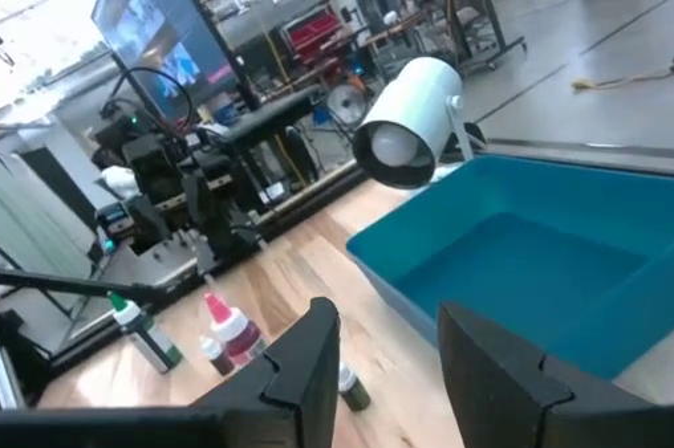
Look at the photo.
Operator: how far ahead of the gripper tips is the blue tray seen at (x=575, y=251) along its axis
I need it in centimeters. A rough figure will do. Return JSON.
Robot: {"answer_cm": 25}
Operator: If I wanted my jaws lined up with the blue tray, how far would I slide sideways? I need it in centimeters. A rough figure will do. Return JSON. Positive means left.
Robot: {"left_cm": -19}
